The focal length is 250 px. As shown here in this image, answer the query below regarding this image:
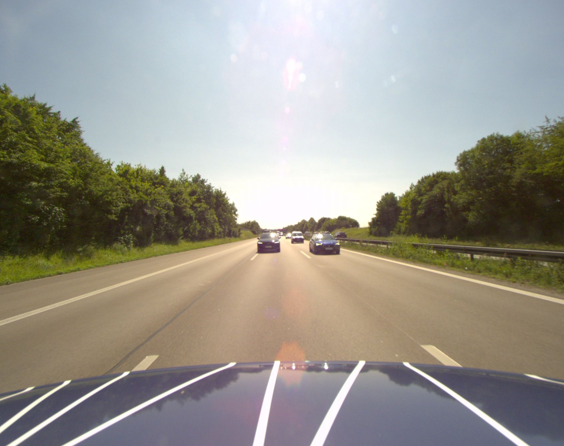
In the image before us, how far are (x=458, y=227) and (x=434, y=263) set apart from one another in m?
36.8

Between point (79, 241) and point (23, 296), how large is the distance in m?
12.8

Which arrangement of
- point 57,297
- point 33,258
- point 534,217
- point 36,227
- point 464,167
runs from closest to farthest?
point 57,297, point 33,258, point 36,227, point 534,217, point 464,167

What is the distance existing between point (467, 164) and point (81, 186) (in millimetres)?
48280

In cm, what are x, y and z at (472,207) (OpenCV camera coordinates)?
(3014, -234, 4058)

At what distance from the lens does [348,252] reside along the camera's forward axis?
1976 cm

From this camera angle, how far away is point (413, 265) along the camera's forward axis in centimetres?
1158

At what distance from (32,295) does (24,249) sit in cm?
912

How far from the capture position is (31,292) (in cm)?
793

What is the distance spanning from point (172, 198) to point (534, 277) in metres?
35.4

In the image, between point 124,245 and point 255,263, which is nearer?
point 255,263

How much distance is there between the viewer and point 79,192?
18.0 m

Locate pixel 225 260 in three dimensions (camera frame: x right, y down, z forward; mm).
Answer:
(-3649, 2446, 15909)

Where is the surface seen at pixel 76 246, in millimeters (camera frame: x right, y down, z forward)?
(-14221, 1692, 16974)

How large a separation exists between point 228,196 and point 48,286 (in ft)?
234

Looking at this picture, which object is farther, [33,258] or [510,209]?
[510,209]

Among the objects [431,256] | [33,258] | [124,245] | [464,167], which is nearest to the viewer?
[431,256]

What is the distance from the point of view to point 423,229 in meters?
51.6

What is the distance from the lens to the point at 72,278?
34.8ft

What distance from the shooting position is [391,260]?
44.9 feet

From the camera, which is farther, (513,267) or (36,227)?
(36,227)

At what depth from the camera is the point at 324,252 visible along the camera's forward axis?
19.6 metres

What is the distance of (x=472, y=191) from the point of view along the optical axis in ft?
121
